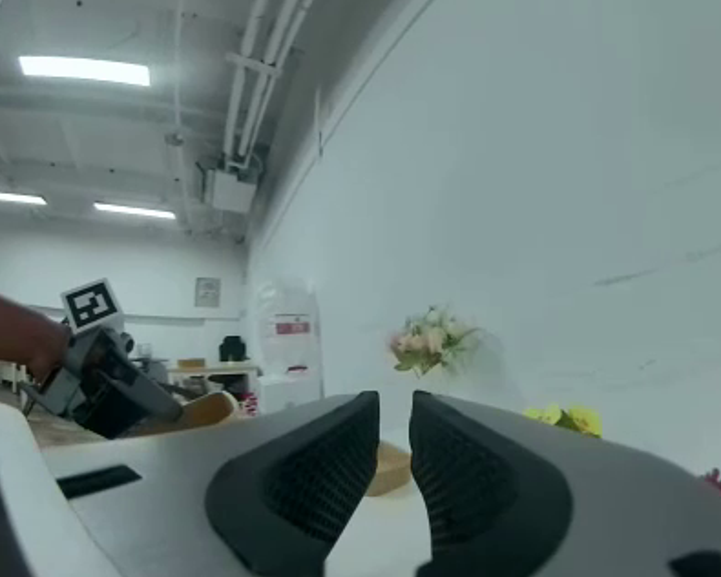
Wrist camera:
In this photo, does the point at (x=431, y=154) lie less than 600 millimeters from the point the shot was taken from?
no
Looking at this photo, what's the depth of the point at (x=351, y=272)? A rough figure will do.
about 1128 millimeters
Need the farther of the point at (x=411, y=481) and the point at (x=325, y=108) from the camera.
the point at (x=325, y=108)
Depth reading at the point at (x=265, y=404)? A rough figure will do.
about 1243 millimeters
